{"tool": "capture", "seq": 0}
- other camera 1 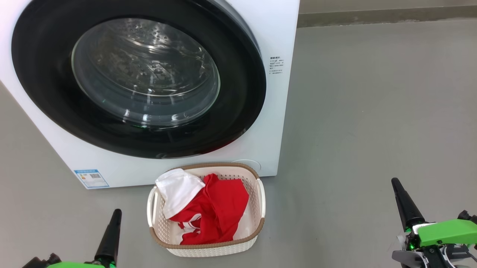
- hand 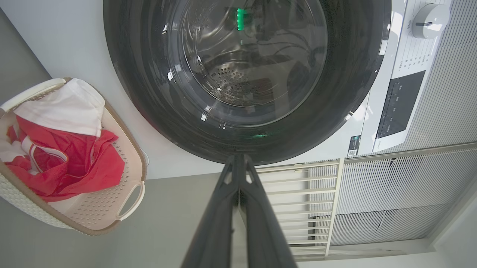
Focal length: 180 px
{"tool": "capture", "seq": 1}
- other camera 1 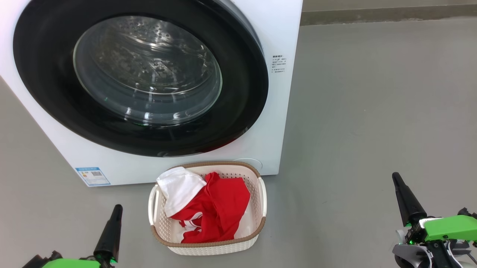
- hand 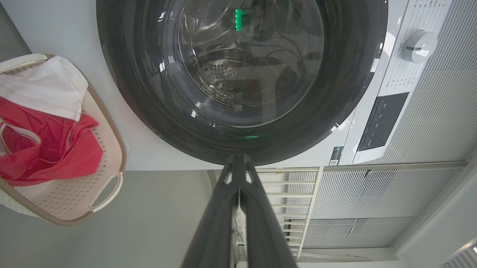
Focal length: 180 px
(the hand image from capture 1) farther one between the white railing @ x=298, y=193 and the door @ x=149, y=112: white railing
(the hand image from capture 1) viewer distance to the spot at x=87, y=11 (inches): 12.5
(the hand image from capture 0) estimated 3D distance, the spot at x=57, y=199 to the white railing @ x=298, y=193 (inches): 81.3
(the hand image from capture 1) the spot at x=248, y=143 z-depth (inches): 17.6
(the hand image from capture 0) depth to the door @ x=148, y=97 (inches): 15.3
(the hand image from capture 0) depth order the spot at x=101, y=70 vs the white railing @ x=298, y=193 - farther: white railing @ x=298, y=193
